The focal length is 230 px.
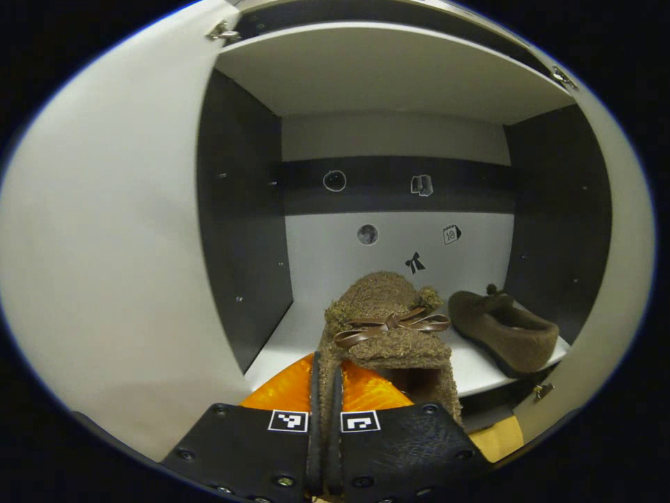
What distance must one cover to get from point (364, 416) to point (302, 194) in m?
0.408

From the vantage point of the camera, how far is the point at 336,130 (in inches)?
14.80

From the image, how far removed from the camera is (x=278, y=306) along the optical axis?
0.380 metres

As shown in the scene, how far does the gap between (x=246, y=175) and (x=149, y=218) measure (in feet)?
0.609

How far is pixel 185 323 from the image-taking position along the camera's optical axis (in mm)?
136

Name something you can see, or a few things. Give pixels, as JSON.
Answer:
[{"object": "white shoe cabinet", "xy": [97, 244]}, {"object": "ribbon bow", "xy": [386, 325]}]

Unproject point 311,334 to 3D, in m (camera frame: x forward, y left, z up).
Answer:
(0.351, 0.039, -0.158)

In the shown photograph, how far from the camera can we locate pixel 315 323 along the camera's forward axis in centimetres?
38.6

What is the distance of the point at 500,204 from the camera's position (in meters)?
0.372

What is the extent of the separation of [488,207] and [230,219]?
468mm

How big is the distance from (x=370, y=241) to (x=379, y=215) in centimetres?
5.8

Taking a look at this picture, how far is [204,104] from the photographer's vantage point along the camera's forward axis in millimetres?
140

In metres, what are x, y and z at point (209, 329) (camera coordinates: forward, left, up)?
(0.163, 0.111, -0.078)

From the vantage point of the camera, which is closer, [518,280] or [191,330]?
[191,330]

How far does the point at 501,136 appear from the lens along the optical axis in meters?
0.331

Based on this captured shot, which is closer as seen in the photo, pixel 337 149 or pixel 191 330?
pixel 191 330

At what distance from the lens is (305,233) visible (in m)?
0.432

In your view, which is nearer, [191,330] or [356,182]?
[191,330]
